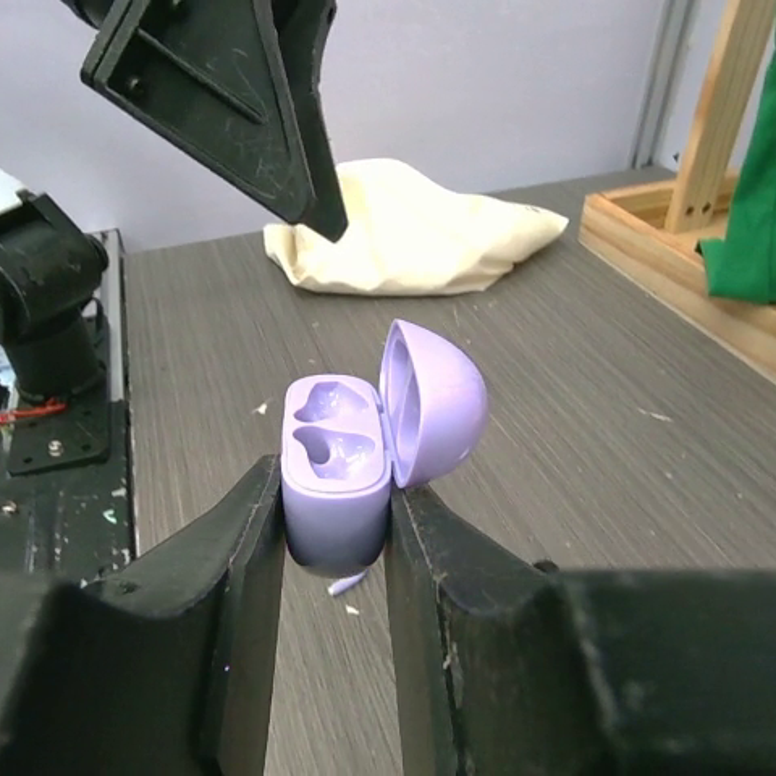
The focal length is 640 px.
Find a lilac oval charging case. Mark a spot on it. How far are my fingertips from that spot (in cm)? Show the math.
Where the fingertips would meet: at (334, 471), depth ≈ 14.9 cm
Lilac oval charging case: at (354, 437), depth ≈ 12.5 cm
Forward = object depth - fingertip depth = 12.5 - 14.9 = -2.4 cm
Right of the fingertips ≈ 0.4 cm
Down from the fingertips ≈ -1.0 cm
Distance = √(forward² + right² + down²) = √((-2.4)² + 0.4² + (-1.0)²) = 2.6 cm
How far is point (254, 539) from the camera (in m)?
0.096
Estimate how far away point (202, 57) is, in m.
0.213
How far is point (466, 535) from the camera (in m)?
0.095
